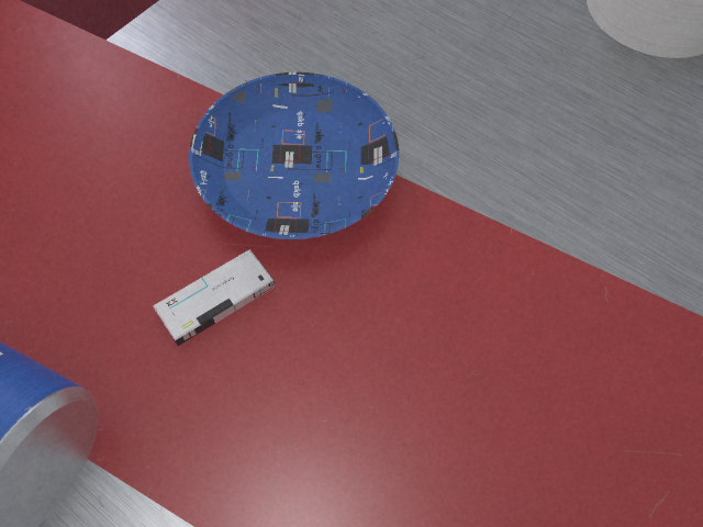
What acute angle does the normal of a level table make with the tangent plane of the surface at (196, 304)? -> 90 deg.
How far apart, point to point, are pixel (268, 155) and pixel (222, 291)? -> 94 millimeters.
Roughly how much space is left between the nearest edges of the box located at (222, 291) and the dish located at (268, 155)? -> 10 millimeters.
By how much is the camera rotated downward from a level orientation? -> 61 deg.
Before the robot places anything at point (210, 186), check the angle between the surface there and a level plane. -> 41 deg.
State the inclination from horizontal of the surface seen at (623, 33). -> 90 deg.
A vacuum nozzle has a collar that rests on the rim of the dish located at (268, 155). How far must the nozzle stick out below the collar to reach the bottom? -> 14 millimeters.
